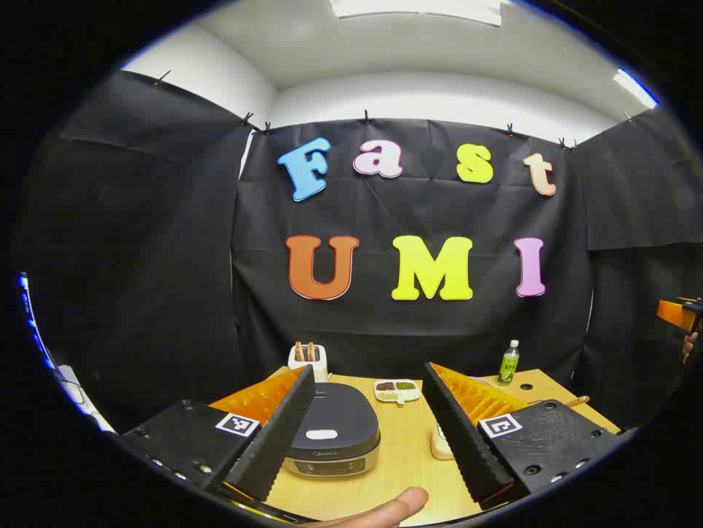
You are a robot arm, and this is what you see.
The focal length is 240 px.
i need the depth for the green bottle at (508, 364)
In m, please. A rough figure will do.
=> 0.61 m
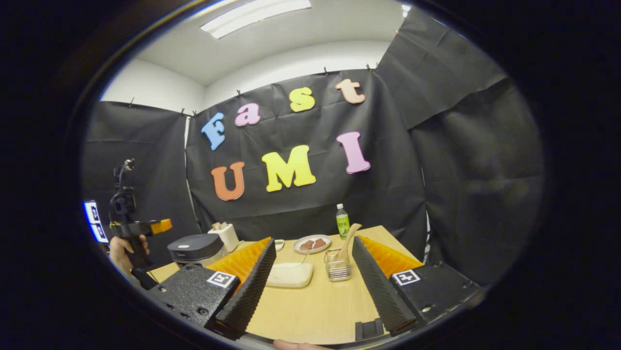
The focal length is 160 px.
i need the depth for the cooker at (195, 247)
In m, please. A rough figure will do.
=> 0.37 m
